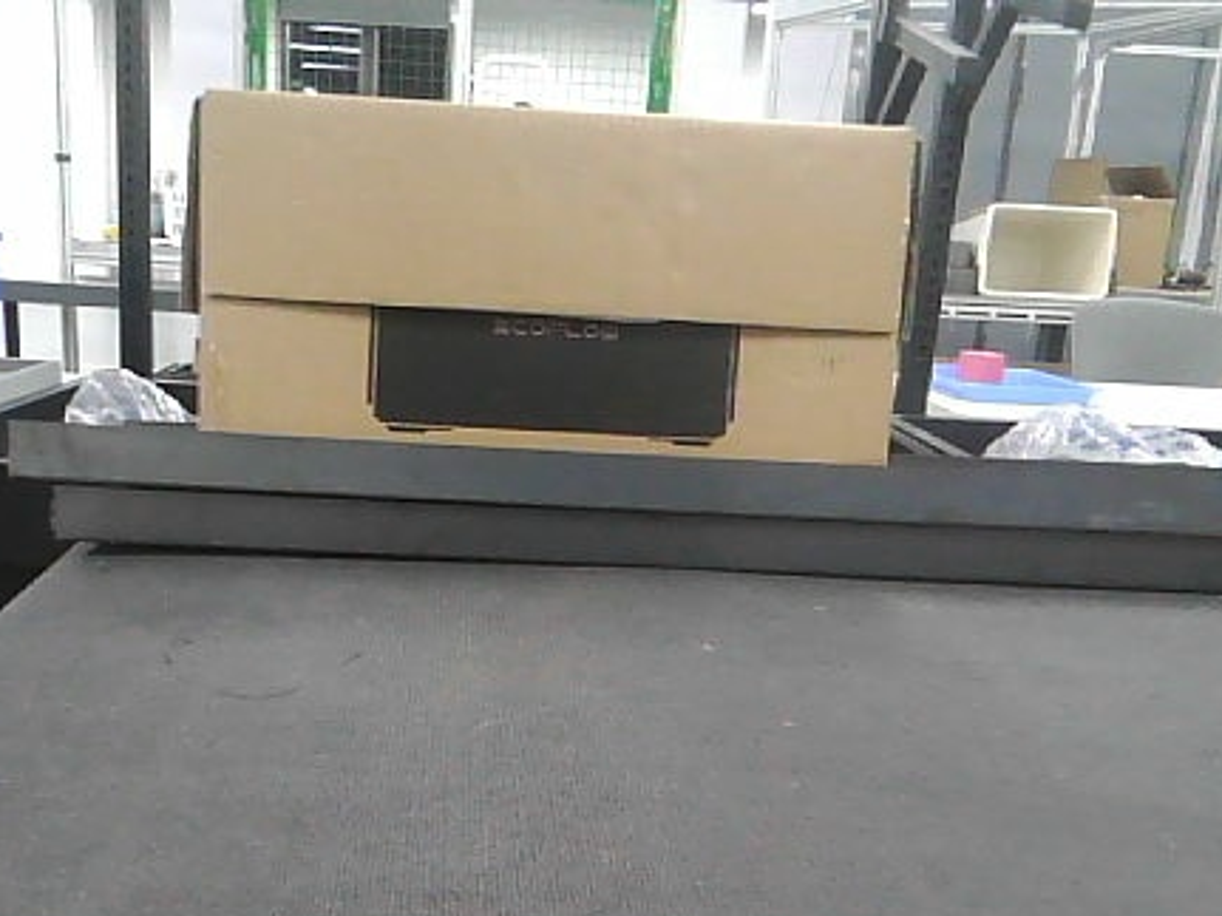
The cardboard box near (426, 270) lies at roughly 88.5 cm from the camera.
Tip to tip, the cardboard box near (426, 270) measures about 44.9 cm.
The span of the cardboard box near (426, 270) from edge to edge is 21.0 cm.
